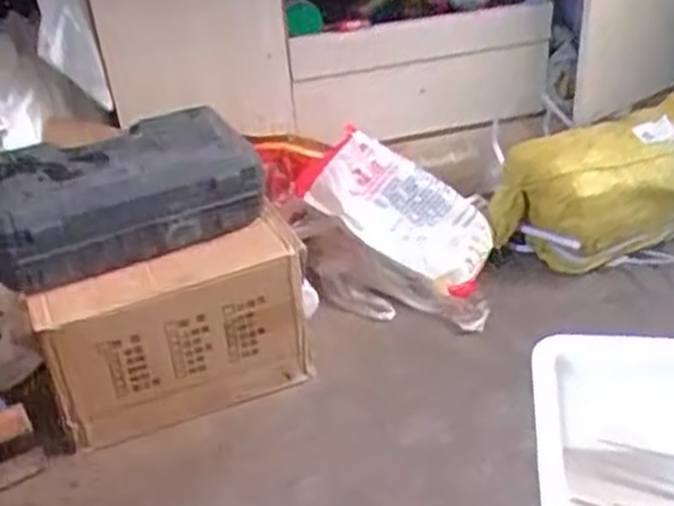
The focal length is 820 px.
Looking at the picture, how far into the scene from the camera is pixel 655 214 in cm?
132.2

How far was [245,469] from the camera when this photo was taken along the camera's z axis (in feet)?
3.40

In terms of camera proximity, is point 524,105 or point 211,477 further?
point 524,105

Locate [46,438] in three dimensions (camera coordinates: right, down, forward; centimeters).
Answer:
(-35.4, 22.7, 102.1)

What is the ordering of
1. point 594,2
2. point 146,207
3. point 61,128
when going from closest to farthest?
point 146,207 < point 61,128 < point 594,2

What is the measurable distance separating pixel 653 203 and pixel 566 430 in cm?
72.4

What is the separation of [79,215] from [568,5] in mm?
968

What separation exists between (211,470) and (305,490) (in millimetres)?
122

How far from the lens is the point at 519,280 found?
4.681 ft

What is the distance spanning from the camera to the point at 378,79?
131.9cm

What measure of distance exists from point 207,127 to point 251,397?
14.23 inches

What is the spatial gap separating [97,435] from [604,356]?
647 millimetres

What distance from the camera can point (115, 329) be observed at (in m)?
0.97

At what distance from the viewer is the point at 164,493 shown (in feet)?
3.36

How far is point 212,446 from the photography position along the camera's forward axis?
1044 mm

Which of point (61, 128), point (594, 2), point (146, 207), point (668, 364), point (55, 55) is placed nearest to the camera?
point (668, 364)

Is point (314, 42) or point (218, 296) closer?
point (218, 296)

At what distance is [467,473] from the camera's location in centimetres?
99.3

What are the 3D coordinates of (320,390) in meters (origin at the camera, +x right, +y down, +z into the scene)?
(-0.023, 0.191, 1.148)

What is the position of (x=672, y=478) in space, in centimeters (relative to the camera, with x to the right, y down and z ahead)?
(27.8, 18.7, 67.3)

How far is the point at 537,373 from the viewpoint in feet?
2.17

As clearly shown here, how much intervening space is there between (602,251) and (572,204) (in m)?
0.11
